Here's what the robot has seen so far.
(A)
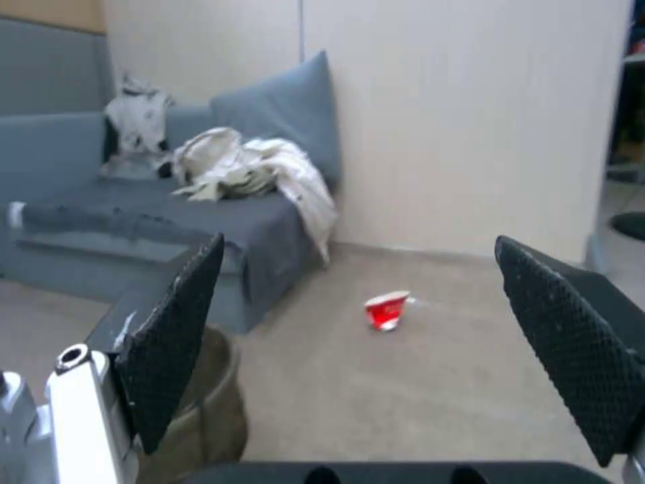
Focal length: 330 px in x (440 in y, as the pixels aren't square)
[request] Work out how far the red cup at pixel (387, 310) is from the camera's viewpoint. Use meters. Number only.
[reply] 1.1
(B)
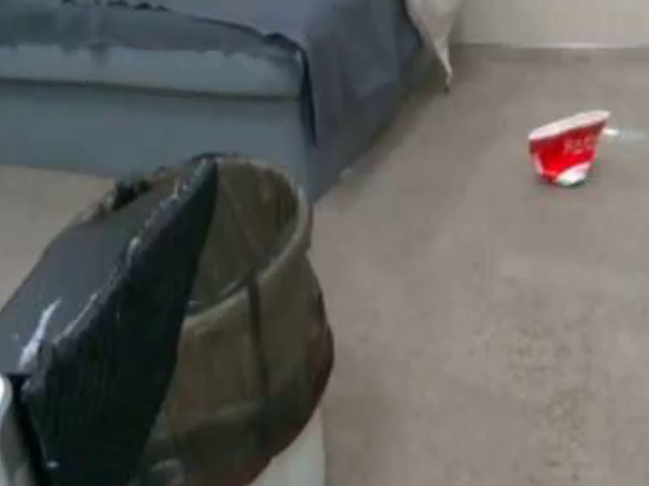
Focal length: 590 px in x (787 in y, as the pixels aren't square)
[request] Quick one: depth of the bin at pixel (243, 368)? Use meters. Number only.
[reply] 0.5
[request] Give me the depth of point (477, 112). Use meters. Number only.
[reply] 1.3
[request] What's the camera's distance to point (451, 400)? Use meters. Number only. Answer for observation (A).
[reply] 0.8
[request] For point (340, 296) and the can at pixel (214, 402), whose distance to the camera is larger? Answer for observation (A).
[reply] point (340, 296)
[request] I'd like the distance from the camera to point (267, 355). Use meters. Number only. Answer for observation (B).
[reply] 0.5
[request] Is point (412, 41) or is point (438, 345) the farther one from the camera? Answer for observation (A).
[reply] point (412, 41)
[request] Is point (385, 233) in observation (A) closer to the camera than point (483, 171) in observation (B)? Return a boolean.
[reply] False
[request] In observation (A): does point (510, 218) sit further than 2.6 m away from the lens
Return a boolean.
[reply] False
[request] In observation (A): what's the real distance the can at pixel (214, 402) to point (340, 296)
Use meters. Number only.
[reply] 0.8
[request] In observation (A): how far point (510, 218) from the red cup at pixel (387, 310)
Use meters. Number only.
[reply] 0.8
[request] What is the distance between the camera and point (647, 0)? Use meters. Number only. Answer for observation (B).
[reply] 1.3
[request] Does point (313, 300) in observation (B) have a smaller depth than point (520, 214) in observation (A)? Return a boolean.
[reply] True
